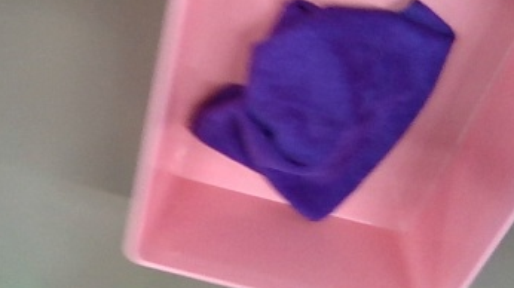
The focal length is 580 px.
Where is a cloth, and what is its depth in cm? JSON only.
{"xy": [342, 77], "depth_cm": 39.6}
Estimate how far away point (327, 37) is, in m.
0.39
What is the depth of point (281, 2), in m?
0.41
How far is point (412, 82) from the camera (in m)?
0.41
